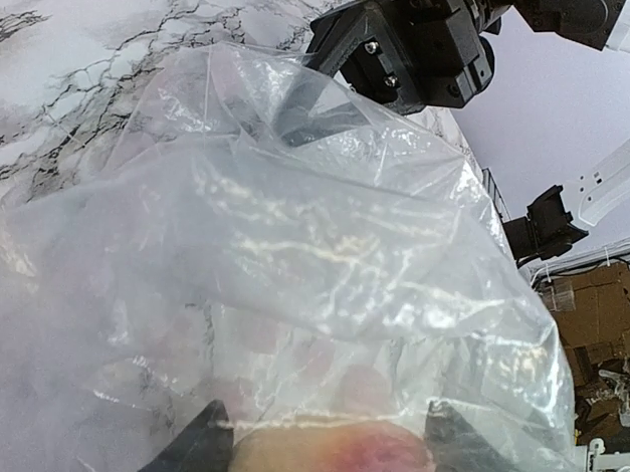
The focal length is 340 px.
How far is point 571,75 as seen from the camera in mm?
443

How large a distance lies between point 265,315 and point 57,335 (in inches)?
3.68

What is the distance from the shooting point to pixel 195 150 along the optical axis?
0.161 m

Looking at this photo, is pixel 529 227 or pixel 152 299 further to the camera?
pixel 529 227

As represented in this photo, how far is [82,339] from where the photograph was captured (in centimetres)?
10.3

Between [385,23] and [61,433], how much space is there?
0.223 m

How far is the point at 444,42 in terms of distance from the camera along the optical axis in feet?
0.443

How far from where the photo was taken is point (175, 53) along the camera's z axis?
16.9cm

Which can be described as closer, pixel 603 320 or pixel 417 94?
pixel 417 94

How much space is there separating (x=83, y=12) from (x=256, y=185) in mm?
145

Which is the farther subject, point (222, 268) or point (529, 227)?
point (529, 227)

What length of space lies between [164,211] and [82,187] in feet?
0.126

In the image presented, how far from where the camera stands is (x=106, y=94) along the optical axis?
5.25 inches

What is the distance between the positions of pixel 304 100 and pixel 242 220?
0.066 m

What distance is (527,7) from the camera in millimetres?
159

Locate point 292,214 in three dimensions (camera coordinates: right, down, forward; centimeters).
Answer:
(-1.2, -1.2, 18.4)

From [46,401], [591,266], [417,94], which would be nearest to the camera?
[46,401]

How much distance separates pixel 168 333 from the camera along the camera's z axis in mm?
127

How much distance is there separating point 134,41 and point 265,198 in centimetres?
12.0

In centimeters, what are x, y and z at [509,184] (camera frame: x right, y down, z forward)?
(40.7, -11.0, 62.5)

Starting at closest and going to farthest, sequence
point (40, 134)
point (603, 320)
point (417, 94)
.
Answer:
1. point (40, 134)
2. point (417, 94)
3. point (603, 320)

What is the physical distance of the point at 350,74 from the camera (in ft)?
0.574

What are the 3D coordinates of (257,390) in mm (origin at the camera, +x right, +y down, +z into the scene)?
(-26, 69, 140)
